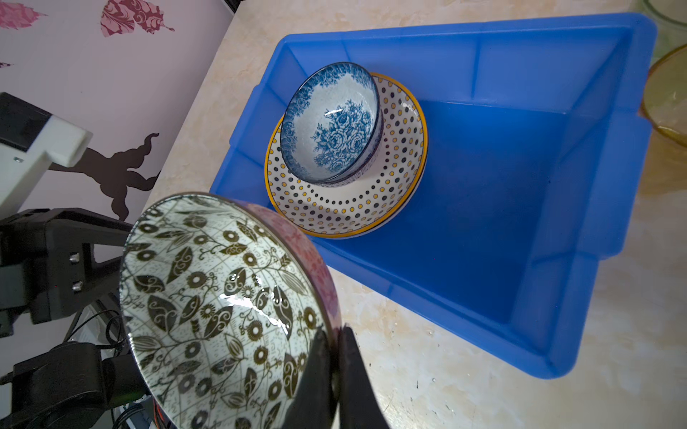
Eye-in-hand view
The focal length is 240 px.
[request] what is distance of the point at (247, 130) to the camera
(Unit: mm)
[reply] About 326 mm from the camera.
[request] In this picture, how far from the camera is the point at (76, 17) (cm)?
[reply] About 45.1 cm.
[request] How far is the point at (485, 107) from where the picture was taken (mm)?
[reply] It's 286 mm away.
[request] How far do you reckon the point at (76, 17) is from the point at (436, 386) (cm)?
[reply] I'd say 79.8 cm.
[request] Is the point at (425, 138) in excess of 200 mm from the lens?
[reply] yes
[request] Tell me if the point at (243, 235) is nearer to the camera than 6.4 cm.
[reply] no
